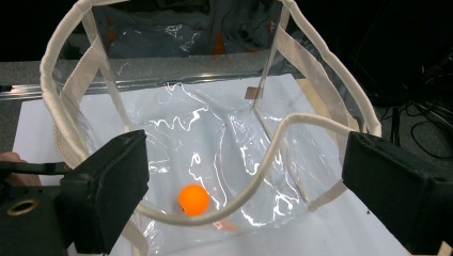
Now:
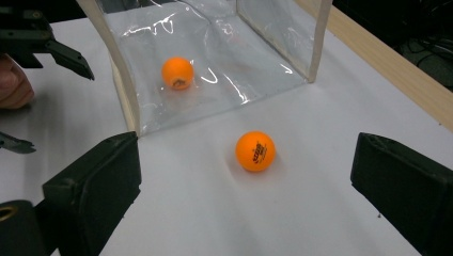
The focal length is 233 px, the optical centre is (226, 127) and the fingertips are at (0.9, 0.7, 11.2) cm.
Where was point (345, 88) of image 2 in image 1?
[343, 222]
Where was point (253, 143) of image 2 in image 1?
out of view
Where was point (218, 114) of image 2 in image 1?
[221, 243]
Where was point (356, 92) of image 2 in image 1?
[353, 229]
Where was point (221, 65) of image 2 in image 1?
[230, 179]
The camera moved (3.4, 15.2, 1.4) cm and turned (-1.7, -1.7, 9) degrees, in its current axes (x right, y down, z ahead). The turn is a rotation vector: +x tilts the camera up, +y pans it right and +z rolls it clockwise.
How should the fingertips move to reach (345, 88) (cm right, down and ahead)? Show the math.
Match in image 1: (343, 222)
Lens distortion: small
Corrected for the turn = (343, 222) rotated by (1.7, 1.7, -9) degrees = (364, 196)
Shift in y = 196 - 88 = 108 px
Pixels from centre = 196 - 127 = 69 px
Depth = (focal length * move down - pixels from centre * move ahead) / shift = (233 * 15.2 - 69 * 1.4) / 108 = (3541.6 - 96.6) / 108 = 3445 / 108 = 31.9 cm
Right of the camera: about 16.5 cm
Down from the camera: about -5.5 cm
From the fingertips = (right, down, depth) - fingertips = (16.5, -5.5, 31.9) - (0.9, 0.7, 11.2) = (15.6, -6.2, 20.7) cm
Between the fingers? no
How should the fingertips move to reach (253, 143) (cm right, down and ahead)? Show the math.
Match in image 1: out of view, so can't triangulate
Estimated depth: about 21.9 cm
Right of the camera = (x - centre x) * depth / focal length = (253 - 226) * 21.9 / 233 = 2.5 cm
Down from the camera = (y - centre y) * depth / focal length = (143 - 127) * 21.9 / 233 = 1.5 cm
From the fingertips = (right, down, depth) - fingertips = (2.5, 1.5, 21.9) - (0.9, 0.7, 11.2) = (1.6, 0.8, 10.7) cm
Between the fingers? no
